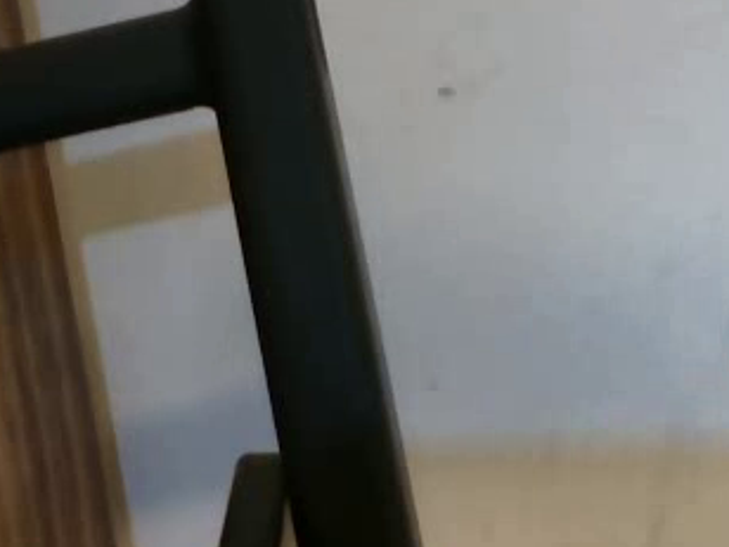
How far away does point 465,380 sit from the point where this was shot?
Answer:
0.247 m
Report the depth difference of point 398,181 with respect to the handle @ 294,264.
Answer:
0.079 m
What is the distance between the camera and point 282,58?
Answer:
0.173 m
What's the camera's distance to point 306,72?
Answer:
0.173 m
